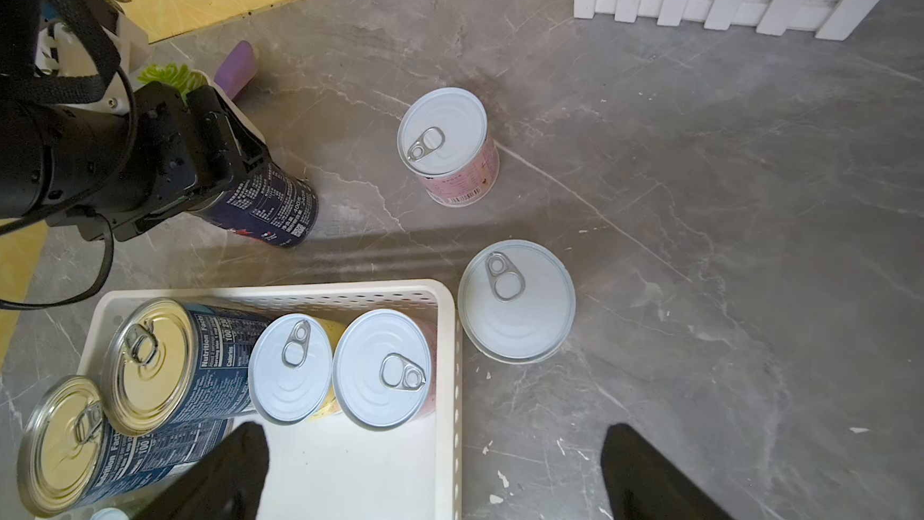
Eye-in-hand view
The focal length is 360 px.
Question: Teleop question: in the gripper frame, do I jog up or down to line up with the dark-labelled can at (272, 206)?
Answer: Down

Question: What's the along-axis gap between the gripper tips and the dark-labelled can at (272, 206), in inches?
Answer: 9.0 inches

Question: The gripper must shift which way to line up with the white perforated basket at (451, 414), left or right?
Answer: Right

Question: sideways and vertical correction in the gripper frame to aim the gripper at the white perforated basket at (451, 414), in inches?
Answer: Right: 0.5 inches, then down: 3.6 inches

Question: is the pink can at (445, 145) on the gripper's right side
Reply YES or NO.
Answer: YES

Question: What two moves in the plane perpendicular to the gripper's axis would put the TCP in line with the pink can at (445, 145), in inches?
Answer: Right: 0.5 inches, then up: 0.8 inches

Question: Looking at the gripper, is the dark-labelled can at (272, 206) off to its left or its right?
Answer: Left

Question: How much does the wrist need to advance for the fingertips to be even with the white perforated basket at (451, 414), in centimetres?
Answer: 8.2 centimetres

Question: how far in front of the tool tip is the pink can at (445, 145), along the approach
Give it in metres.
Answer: 0.225 metres

